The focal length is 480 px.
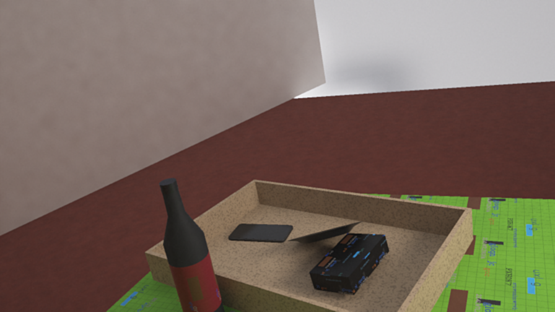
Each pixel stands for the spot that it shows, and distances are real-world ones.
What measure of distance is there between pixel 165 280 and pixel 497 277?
69.1 centimetres

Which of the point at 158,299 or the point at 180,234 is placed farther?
the point at 158,299

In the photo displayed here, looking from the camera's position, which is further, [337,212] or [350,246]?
[337,212]

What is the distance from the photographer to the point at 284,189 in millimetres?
1305

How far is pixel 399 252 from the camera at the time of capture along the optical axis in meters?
1.036

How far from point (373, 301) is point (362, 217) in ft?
1.013

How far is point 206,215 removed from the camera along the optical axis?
1.222 m

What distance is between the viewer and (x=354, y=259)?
0.954m

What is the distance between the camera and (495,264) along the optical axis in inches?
37.23

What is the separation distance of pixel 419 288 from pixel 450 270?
156 mm

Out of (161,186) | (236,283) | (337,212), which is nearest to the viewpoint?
(161,186)

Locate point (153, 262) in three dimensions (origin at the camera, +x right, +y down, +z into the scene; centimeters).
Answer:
(-28.0, 24.1, 108.4)

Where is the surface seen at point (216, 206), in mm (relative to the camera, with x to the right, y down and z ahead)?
(-159, 131, 1252)

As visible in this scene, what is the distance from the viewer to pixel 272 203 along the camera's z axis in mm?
1355

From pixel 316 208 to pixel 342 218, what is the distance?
80 millimetres

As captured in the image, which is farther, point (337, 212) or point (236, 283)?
point (337, 212)

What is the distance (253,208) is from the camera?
4.488 ft

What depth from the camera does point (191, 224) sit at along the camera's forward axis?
0.858 metres

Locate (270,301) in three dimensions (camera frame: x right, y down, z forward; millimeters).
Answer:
(-13, 265, 880)

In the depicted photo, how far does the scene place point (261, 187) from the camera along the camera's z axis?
1357mm

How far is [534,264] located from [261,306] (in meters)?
0.527

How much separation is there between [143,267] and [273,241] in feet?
6.009

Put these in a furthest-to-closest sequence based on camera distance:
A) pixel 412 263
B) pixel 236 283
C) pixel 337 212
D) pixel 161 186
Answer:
pixel 337 212
pixel 412 263
pixel 236 283
pixel 161 186
